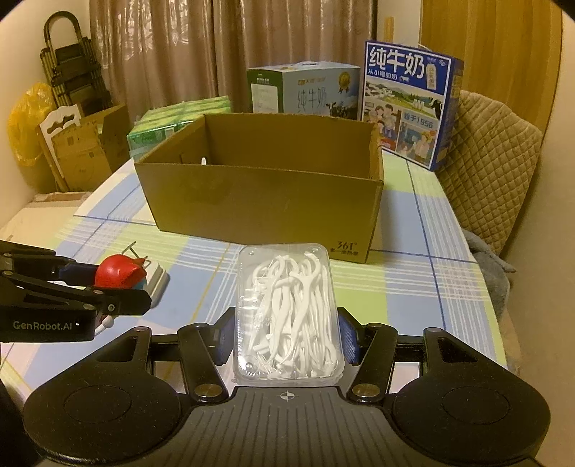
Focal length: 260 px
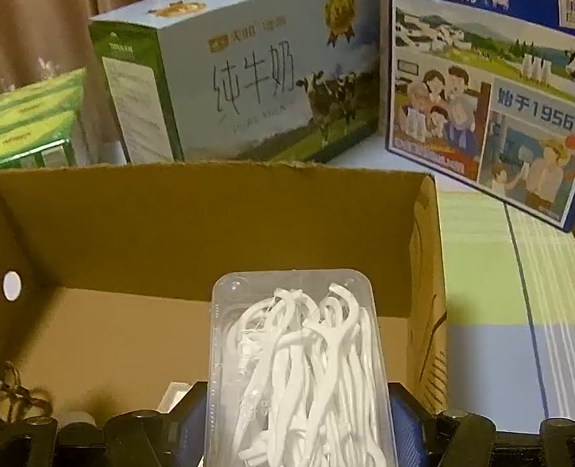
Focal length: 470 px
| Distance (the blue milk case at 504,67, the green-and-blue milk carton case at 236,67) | 9.1 inches |
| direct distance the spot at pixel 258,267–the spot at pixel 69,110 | 12.1 inches |
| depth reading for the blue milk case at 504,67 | 14.6 inches |
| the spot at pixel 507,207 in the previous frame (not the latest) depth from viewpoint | 24.6 inches |
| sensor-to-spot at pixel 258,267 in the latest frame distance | 13.2 inches |
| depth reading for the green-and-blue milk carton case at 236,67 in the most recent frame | 14.8 inches |
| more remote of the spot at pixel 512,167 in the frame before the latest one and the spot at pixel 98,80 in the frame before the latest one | the spot at pixel 98,80 in the frame before the latest one |
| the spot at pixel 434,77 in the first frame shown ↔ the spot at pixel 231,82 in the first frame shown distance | 48.5 inches |
